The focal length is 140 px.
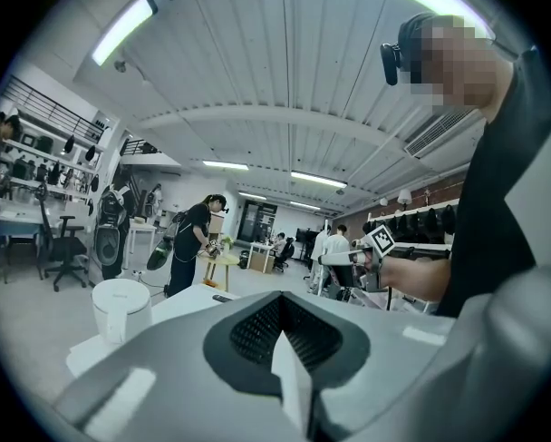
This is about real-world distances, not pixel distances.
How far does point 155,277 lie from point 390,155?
14.753ft

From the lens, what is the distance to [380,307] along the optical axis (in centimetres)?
123.7

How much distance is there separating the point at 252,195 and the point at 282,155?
2091 mm

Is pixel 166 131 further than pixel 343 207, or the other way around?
pixel 343 207

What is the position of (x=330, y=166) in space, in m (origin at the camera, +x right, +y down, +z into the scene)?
(1.199, -1.204, 2.776)

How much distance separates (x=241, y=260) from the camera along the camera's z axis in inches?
146.46

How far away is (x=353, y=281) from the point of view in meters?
0.31

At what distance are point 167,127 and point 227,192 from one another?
102.30 inches

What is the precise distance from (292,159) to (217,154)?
2.03 metres

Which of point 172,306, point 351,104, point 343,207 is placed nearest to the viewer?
point 172,306

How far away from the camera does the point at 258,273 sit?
3.51 m

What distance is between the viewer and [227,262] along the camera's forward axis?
161.5cm

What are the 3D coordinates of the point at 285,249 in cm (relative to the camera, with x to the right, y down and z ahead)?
(29.7, 88.2, 421.7)

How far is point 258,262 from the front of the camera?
373.3 cm

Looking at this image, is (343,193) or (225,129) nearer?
(225,129)

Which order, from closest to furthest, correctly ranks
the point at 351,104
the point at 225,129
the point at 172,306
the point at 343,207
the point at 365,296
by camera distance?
the point at 172,306, the point at 351,104, the point at 365,296, the point at 225,129, the point at 343,207

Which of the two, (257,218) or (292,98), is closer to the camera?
(292,98)

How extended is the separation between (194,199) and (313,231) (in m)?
4.23

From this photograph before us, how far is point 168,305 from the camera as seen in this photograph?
0.48 meters

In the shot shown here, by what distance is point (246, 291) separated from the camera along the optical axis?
2.38 m

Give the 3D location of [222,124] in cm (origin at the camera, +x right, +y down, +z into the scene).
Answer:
(-97.5, -176.0, 213.4)

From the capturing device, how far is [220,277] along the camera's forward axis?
8.609 feet

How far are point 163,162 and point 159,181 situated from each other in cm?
81.4
